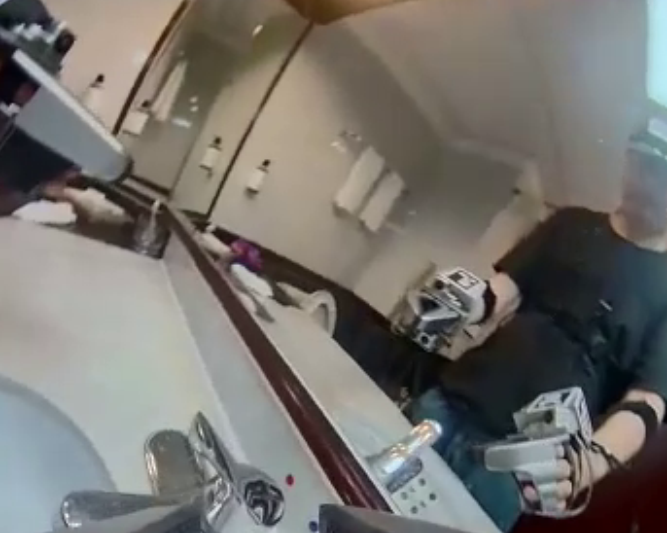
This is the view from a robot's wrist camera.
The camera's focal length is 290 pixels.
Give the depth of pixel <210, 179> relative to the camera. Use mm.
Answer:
1350 mm
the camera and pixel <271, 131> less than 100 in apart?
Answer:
Yes
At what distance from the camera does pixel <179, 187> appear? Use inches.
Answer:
50.6 in
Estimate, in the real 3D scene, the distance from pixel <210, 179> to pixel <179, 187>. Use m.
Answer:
0.150 m
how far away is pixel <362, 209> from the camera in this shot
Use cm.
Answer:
181.6 cm
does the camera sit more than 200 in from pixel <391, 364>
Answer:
No
